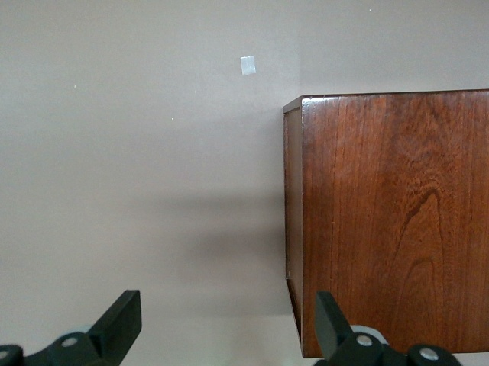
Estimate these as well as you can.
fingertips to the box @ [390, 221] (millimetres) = 269
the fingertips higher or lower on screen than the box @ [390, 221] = lower
